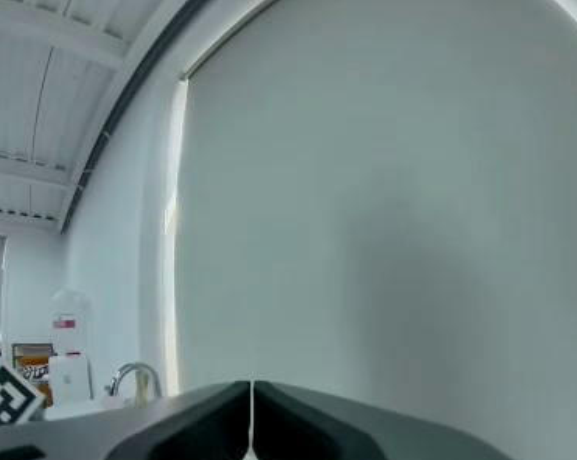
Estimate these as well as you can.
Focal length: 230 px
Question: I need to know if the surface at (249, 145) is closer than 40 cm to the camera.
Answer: No

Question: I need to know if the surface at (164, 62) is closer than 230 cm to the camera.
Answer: Yes

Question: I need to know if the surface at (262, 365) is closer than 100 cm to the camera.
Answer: Yes

